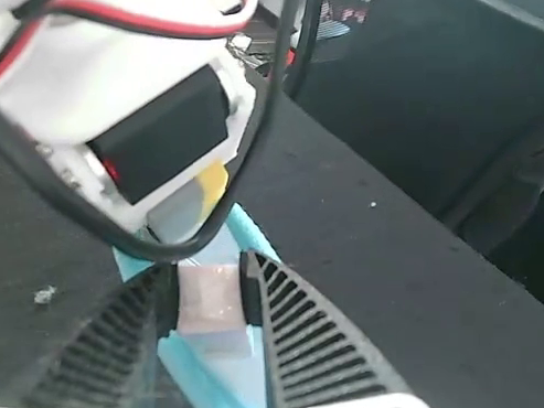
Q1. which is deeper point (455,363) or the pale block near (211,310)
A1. Point (455,363).

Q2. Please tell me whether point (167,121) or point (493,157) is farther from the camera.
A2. Point (493,157).

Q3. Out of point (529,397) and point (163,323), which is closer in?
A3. Point (163,323).

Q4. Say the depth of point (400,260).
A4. Around 41.5 centimeters.

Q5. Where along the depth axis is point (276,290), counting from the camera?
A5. Around 11.6 centimeters.

